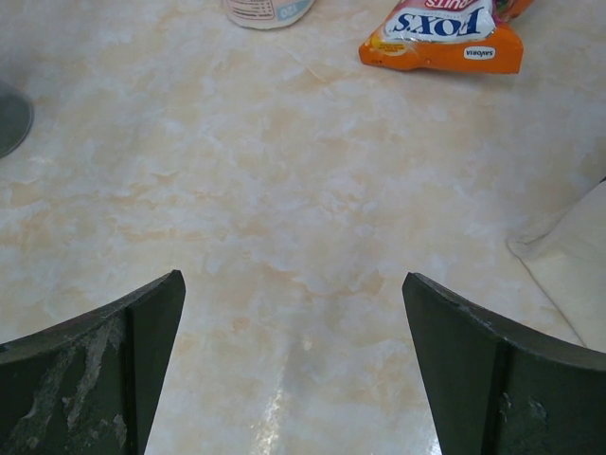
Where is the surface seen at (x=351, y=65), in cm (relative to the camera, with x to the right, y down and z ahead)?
(4.8, -16.1, 36.3)

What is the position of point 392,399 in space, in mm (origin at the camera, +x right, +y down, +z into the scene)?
(65, 122, 267)

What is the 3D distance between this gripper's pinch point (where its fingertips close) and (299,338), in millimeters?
154

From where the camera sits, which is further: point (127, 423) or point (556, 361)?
point (127, 423)

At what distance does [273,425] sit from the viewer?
27.2 centimetres

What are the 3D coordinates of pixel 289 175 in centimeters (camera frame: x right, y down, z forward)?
(-1.2, -4.9, 33.4)

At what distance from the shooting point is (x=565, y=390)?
0.199ft

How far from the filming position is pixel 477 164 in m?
0.314

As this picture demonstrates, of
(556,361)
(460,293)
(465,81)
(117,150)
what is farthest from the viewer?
(117,150)

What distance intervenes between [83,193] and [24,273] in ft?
0.292

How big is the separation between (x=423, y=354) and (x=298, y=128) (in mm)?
264

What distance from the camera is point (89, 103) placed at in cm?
39.0

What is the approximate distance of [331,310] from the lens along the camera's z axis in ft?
0.959

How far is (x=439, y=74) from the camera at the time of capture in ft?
1.137

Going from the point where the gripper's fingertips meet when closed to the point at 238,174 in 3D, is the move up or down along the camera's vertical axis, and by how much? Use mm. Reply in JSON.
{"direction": "up", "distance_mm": 71}

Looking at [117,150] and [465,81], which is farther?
[117,150]

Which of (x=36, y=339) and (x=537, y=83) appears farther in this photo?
(x=537, y=83)

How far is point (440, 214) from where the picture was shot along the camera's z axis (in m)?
0.305

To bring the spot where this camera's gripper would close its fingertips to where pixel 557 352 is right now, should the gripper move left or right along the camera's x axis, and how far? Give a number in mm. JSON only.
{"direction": "right", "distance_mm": 55}

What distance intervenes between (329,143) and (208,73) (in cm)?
15.4

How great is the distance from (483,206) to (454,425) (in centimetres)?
23.8

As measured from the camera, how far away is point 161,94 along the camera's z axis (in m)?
0.382

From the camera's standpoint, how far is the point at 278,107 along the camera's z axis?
358 millimetres

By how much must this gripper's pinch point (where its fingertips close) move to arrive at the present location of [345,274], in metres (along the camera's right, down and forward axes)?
(0.038, 0.015, 0.151)

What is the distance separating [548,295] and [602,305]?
0.031 metres

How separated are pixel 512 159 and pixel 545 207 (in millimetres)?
48

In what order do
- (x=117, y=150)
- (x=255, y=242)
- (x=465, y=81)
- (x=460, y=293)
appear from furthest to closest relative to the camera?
(x=117, y=150), (x=465, y=81), (x=255, y=242), (x=460, y=293)
